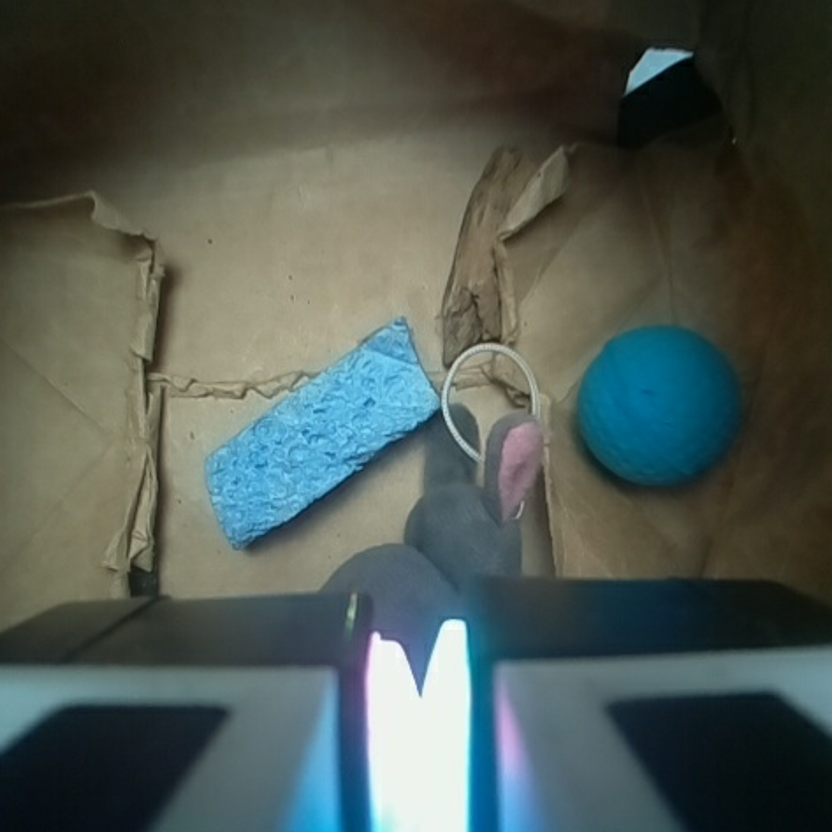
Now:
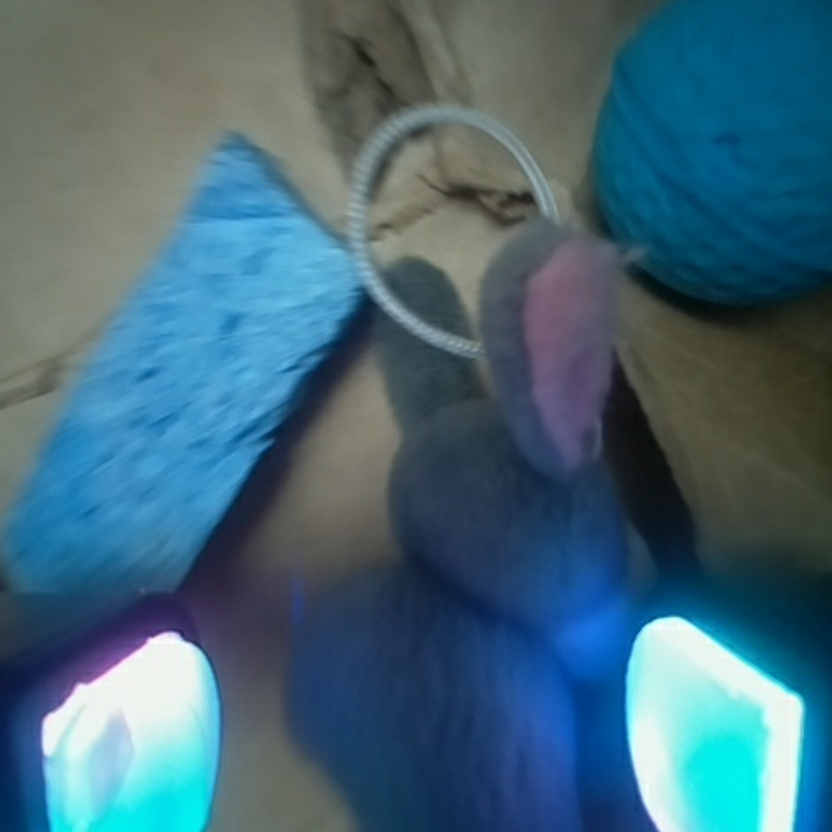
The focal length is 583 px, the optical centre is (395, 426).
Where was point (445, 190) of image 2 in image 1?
[490, 378]
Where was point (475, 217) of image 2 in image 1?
[501, 397]
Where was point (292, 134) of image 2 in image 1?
[423, 321]
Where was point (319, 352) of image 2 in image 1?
[403, 433]
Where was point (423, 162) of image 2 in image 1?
[484, 361]
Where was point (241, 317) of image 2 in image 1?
[374, 402]
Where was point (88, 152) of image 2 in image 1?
[315, 286]
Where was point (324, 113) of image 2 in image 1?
[444, 319]
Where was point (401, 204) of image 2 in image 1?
[465, 376]
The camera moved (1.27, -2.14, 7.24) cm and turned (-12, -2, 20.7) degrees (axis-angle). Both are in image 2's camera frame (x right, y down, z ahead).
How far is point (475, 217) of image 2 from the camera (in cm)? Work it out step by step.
In image 1: (501, 397)
Lens distortion: small
With the camera's turn undone = (501, 397) rotated by (12, 2, -20.7) degrees = (486, 232)
Disparity in y = 232 - 217 = 15 px
Pixels from centre = 232 - 426 = -194 px
Depth = (focal length × move down - pixels from centre × move ahead) / disparity = (583 × (-2.14) - (-194) × 7.24) / 15 = (-1247.62 - (-1404.56)) / 15 = 156.94 / 15 = 10.5 cm
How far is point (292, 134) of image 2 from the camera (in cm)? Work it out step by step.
In image 1: (423, 321)
Lens distortion: small
With the camera's turn undone = (423, 321) rotated by (12, 2, -20.7) degrees = (381, 183)
Disparity in x = 381 - 292 = 89 px
Pixels from centre = 381 - 395 = -14 px
Depth = (focal length × move right - pixels from centre × move ahead) / disparity = (583 × 1.27 - (-14) × 7.24) / 89 = (740.41 - (-101.36)) / 89 = 841.77 / 89 = 9.5 cm
